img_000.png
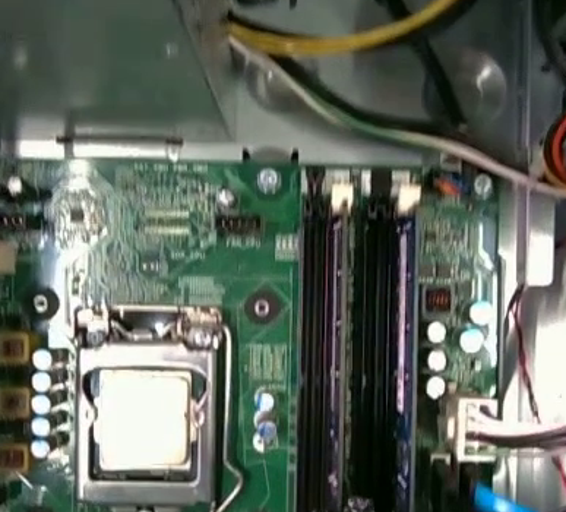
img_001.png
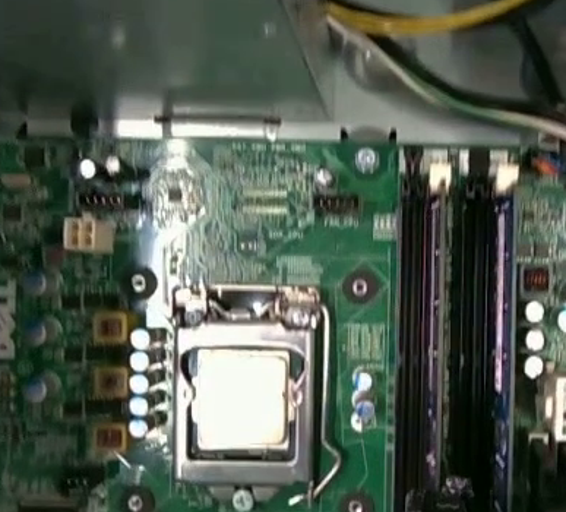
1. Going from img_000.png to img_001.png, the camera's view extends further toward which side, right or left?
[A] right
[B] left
[B]
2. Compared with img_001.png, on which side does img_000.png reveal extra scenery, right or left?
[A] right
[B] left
[A]
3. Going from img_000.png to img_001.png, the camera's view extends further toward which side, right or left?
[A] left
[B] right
[A]
